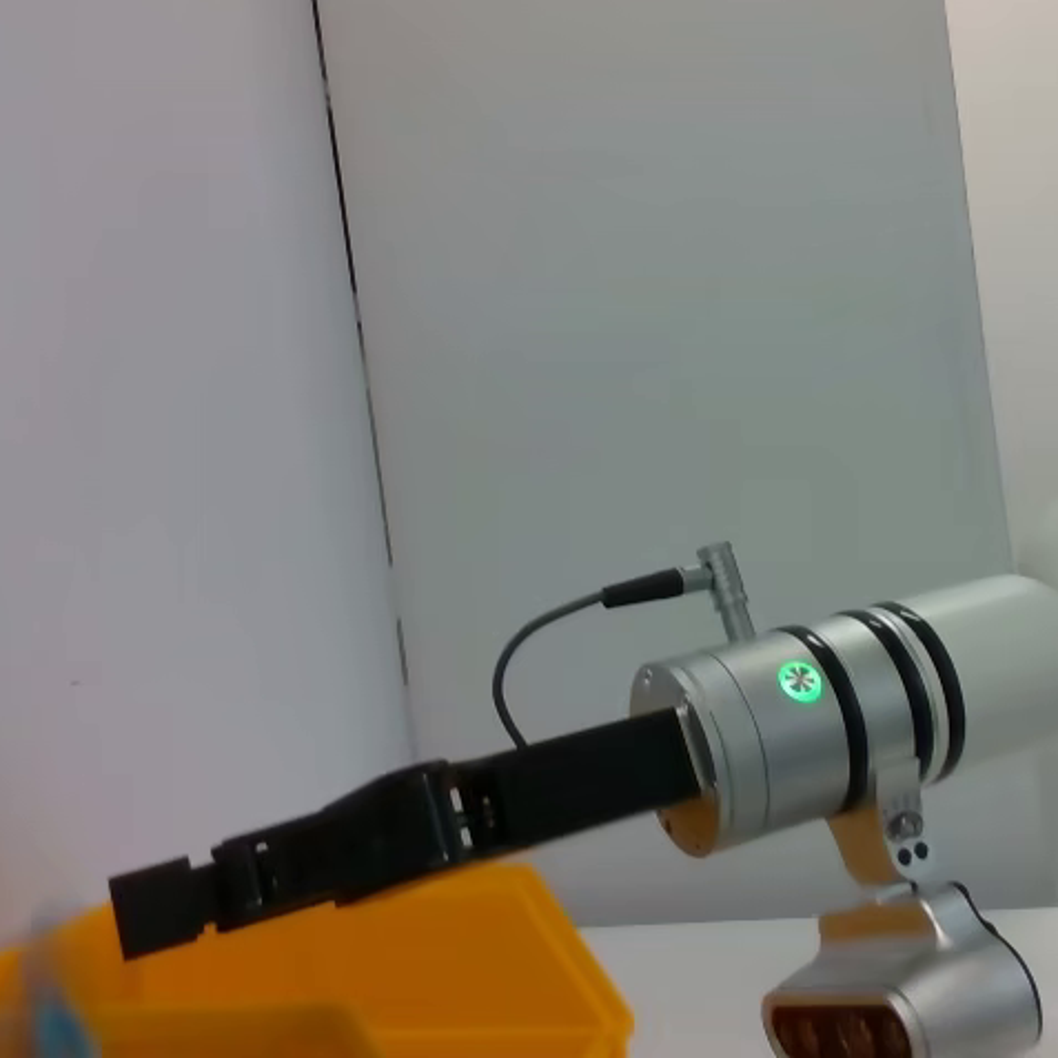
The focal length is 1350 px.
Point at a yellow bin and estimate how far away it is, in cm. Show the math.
Position in the image: (464, 963)
Opposite edges: (56, 961), (593, 961)
Size in the image = 593 - 56 = 537 px
Real size ≈ 20.8 cm
Depth = focal length × real size / size in the image = 1350 × 20.8 / 537 = 52.3 cm
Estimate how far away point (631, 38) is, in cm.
84.0
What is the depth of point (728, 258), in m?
0.835
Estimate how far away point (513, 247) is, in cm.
86.8
